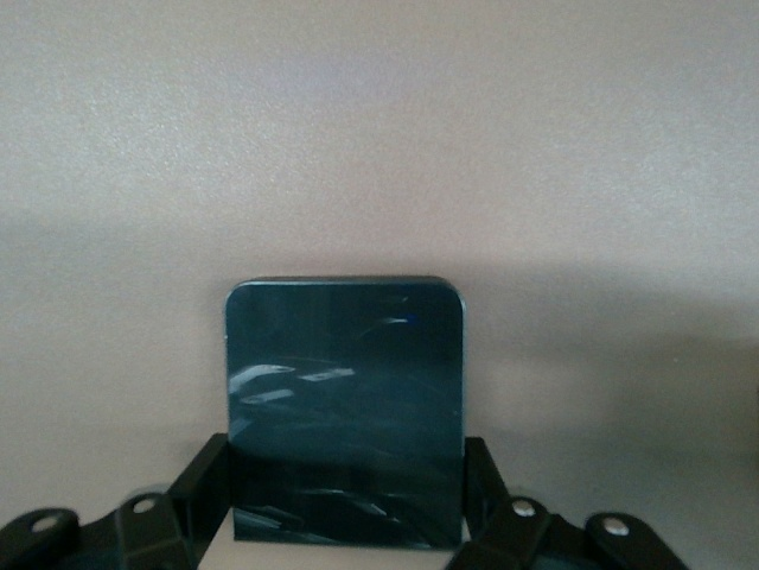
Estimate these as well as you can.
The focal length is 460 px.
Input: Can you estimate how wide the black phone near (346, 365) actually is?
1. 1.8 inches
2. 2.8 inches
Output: 2
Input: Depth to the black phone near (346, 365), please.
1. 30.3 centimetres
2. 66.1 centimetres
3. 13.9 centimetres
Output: 3
